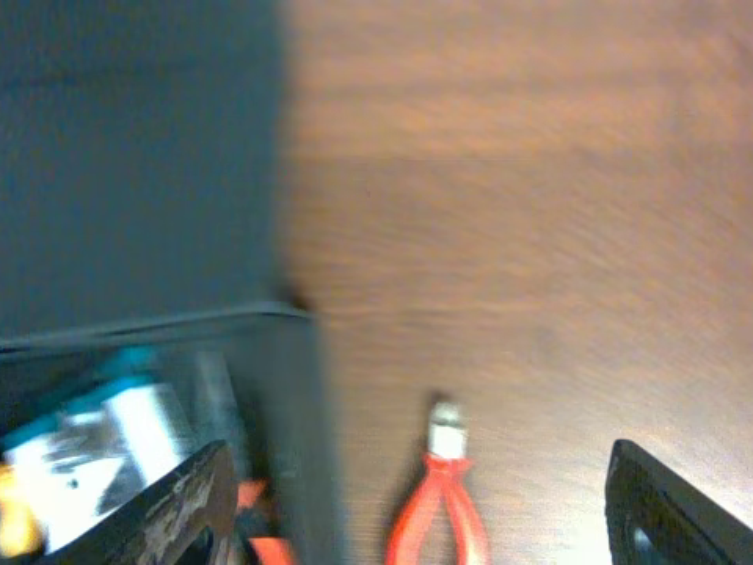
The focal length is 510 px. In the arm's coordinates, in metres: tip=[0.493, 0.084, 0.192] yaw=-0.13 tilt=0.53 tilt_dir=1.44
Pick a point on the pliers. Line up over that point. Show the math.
Pliers: at (447, 463)
Going straight down, the gripper lands at: (429, 376)
Gap right in the image ~ 0.010 m
Gap up in the image ~ -0.049 m
Image right, in the arm's axes = (cos(yaw), sin(yaw)) = (cos(-0.13), sin(-0.13)) = (0.992, -0.130)
Image up, in the arm's axes = (-sin(yaw), cos(yaw)) = (0.130, 0.992)
Move = gap right * image right + gap up * image up = 0.010 * (0.992, -0.130) + (-0.049) * (0.130, 0.992) = (0.004, -0.050) m
Target = tip + move = (0.493, 0.084) + (0.004, -0.050) = (0.497, 0.034) m
Distance to move = sqrt(0.004**2 + (-0.050)**2) = 0.050 m
Lined up to begin with (within 0.02 m)? 0.050 >= 0.02, so no
